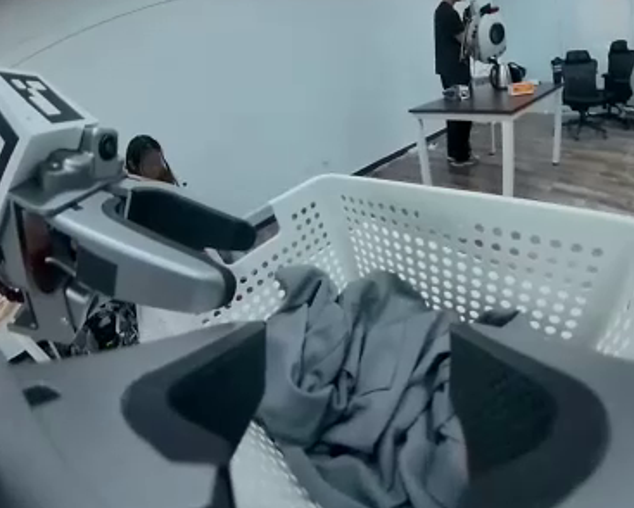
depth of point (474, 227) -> 0.2m from the camera.
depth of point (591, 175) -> 1.5m from the camera.
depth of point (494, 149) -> 2.3m from the camera.
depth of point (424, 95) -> 2.7m from the camera.
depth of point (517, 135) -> 2.4m from the camera.
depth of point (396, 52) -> 2.3m from the camera.
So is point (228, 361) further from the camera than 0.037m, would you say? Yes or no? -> Yes
